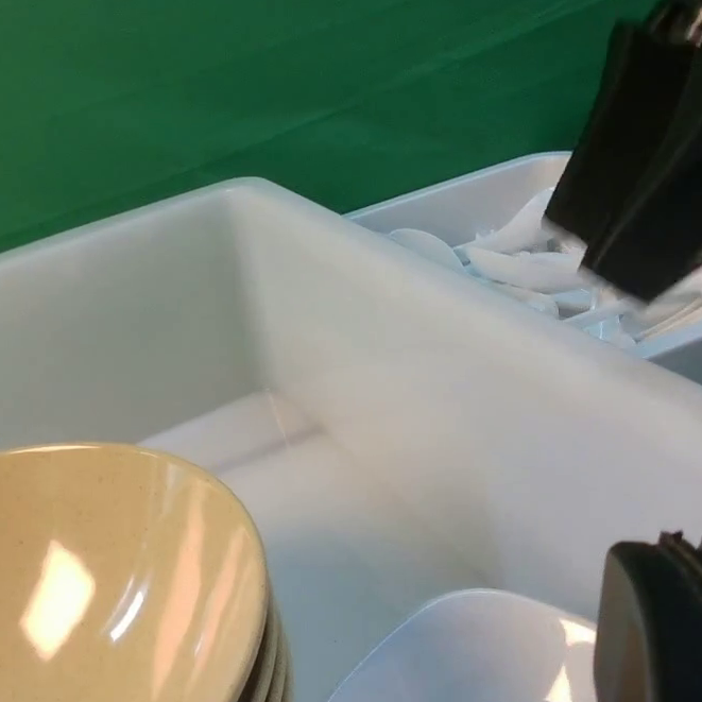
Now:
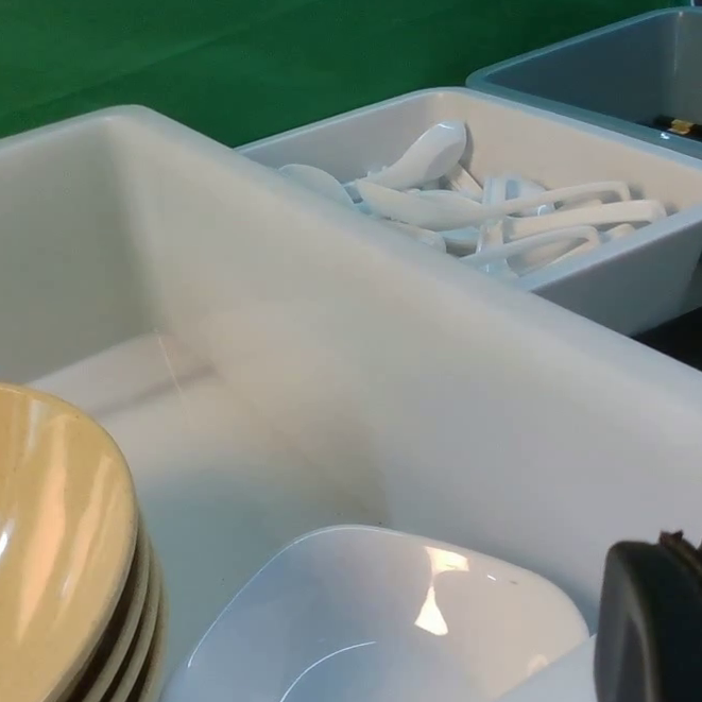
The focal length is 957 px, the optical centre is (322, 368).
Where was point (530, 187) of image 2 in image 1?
hidden
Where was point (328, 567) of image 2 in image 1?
[452, 635]
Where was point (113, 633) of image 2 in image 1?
[252, 696]
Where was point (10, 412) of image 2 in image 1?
[146, 475]
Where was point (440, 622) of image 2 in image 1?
[567, 698]
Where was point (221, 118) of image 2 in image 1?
[333, 185]
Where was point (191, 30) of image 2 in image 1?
[307, 103]
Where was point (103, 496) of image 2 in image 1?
[236, 559]
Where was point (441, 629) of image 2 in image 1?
out of view
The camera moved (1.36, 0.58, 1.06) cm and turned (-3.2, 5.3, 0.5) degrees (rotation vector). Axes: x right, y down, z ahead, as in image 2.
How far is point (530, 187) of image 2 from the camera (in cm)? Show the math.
Same point in image 1: hidden, so can't triangulate
Depth ≈ 64.6 cm
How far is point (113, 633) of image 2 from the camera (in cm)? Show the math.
Same point in image 1: (252, 696)
Lens distortion: small
With the camera's turn undone = (252, 696) rotated by (3.2, -5.3, -0.5) degrees = (167, 641)
Disparity in x = 167 − 113 = 54 px
Pixels from centre = 167 − 322 = -155 px
Depth = (focal length × move right − pixels from centre × move ahead) ÷ disparity = (957 × 1.36 − (-155) × 1.06) ÷ 54 = (1301.52 − (-164.3)) ÷ 54 = 1465.82 ÷ 54 = 27.1 cm
